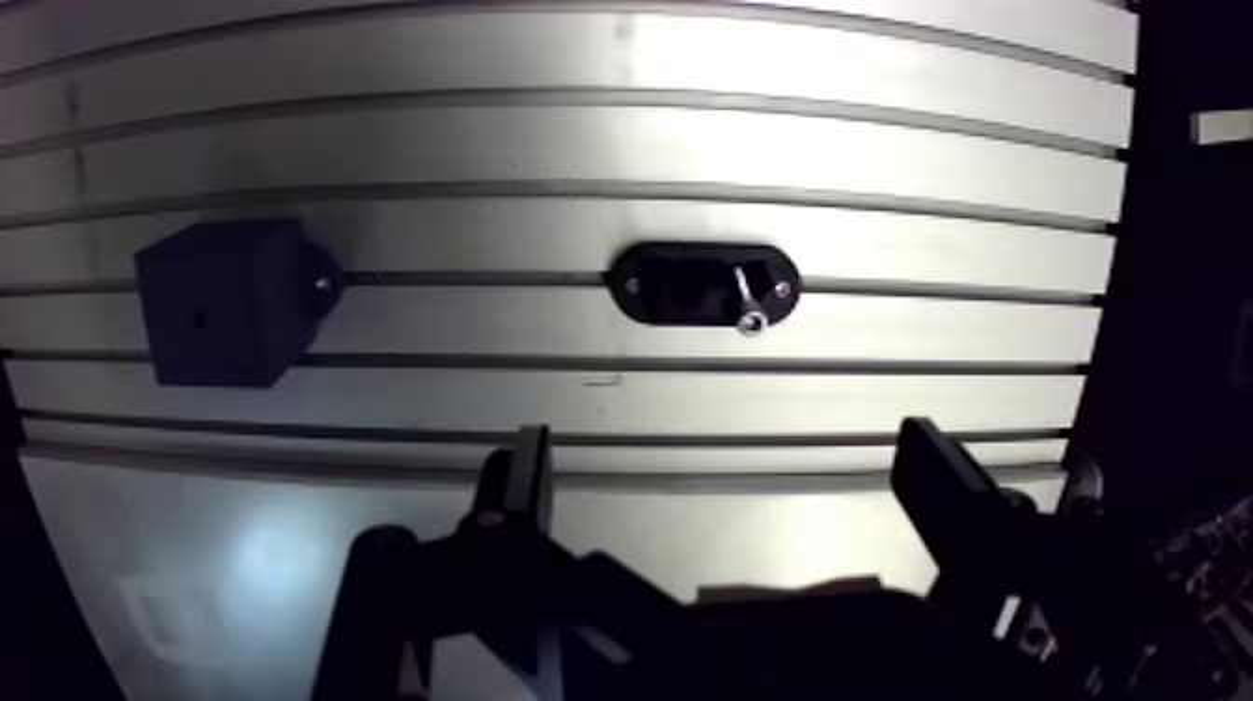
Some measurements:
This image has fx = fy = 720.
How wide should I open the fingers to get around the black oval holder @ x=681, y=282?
4.4 cm, roughly.
